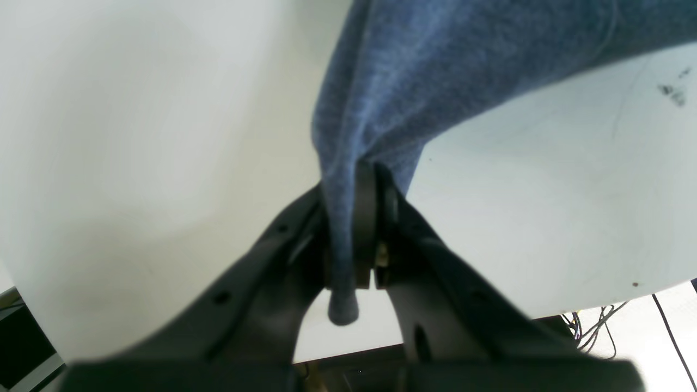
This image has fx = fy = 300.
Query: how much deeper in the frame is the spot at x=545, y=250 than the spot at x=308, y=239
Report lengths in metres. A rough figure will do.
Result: 0.08
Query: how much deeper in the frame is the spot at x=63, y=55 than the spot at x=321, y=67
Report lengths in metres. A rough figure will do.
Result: 0.04
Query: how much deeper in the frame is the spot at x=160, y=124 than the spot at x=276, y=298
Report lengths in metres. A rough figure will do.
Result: 0.11
